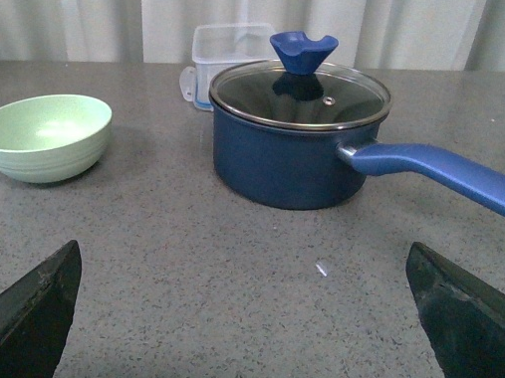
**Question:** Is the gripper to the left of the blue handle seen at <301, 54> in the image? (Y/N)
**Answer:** Y

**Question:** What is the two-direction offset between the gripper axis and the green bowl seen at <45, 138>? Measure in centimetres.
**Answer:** To line the gripper up with the green bowl seen at <45, 138> in its own frame, it should move 19.2 cm to the left and 13.5 cm down.

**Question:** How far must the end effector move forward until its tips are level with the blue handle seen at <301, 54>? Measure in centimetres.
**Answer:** 26.6 cm along the approach axis.

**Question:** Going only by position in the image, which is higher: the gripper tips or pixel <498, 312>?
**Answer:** In the image, the gripper tips appear higher than pixel <498, 312>.

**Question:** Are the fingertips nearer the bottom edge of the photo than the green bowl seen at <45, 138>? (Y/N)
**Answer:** Y.

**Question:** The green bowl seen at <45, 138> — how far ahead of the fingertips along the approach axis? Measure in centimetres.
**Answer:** Estimated 33.2 cm.

